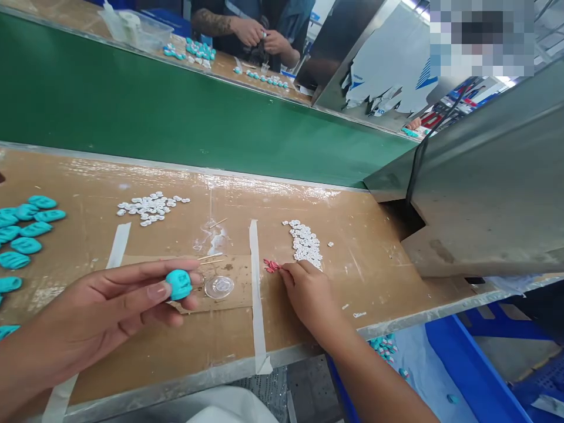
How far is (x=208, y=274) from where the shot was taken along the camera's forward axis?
0.27 m

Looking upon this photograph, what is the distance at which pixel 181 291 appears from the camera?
0.431 ft

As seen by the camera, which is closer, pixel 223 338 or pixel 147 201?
pixel 223 338

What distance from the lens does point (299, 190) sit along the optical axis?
47.7 centimetres

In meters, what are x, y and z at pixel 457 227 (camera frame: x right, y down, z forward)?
(0.370, 0.045, 0.434)

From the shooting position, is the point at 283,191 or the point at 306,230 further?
the point at 283,191

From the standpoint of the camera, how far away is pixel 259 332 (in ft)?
0.83

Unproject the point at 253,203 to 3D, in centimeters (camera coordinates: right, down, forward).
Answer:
(-6.0, -2.1, 38.5)

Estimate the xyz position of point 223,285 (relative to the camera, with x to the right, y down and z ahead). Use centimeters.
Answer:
(-7.8, 12.9, 23.4)

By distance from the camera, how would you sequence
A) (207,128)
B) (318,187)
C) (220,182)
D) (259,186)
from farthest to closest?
(207,128) → (318,187) → (259,186) → (220,182)

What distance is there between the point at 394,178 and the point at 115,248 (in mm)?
657

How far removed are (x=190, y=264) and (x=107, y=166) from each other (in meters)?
0.33

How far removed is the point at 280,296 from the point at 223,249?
0.443 feet

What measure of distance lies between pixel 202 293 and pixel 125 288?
0.14 m

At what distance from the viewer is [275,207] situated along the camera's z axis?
404mm

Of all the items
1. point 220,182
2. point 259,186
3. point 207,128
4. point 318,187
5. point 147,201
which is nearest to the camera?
point 147,201

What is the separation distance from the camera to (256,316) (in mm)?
261

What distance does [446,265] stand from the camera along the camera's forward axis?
43.6 centimetres

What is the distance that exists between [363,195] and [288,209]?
0.30 m

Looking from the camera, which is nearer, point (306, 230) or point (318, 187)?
point (306, 230)

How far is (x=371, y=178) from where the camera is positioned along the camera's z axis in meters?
0.63

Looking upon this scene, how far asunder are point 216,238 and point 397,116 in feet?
4.26

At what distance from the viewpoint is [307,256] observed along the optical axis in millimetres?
356
